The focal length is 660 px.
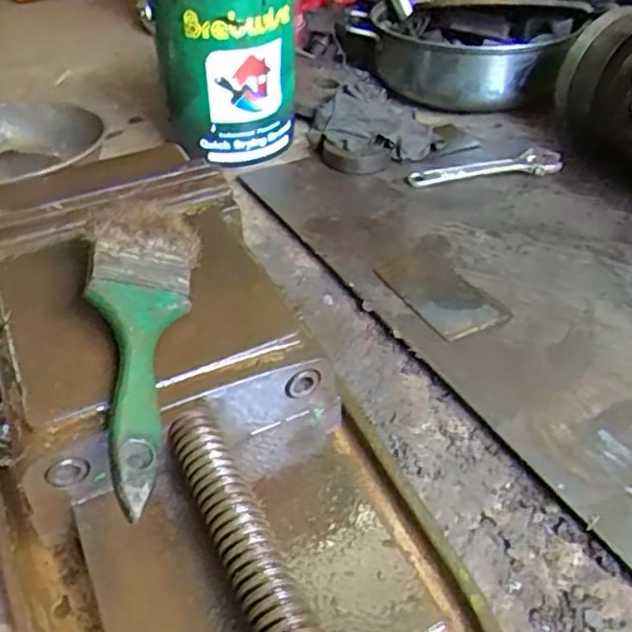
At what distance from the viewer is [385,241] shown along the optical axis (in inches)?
27.19

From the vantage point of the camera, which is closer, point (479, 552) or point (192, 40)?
point (479, 552)

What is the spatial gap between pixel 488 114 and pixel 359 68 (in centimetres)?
22.6

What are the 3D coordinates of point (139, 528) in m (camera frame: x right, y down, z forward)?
(-0.096, 0.116, 0.362)

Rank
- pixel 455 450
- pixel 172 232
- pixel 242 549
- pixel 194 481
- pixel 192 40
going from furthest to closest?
pixel 192 40, pixel 455 450, pixel 172 232, pixel 194 481, pixel 242 549

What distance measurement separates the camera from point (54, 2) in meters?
1.516

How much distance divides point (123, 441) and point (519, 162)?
25.40 inches

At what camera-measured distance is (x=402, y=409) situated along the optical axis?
0.533m

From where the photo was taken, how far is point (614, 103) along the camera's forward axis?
757 millimetres

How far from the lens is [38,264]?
0.456 meters

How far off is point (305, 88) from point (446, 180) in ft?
1.114

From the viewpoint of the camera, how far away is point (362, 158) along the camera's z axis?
806 mm

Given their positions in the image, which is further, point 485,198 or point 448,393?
point 485,198

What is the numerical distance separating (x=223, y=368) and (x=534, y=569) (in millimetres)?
240

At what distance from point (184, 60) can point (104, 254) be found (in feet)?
1.489

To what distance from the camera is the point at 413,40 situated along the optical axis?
92.4cm

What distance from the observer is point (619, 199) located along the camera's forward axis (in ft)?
2.461

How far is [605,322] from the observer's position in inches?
23.32

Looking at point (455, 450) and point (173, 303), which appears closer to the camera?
point (173, 303)

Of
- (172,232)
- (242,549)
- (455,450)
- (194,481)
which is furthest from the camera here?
(455,450)

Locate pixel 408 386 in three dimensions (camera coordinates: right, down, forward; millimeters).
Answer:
(77, 59, 550)

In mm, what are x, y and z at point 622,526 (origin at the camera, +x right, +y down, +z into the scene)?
(204, 140, 441)

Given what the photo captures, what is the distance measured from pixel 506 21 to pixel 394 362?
21.96 inches
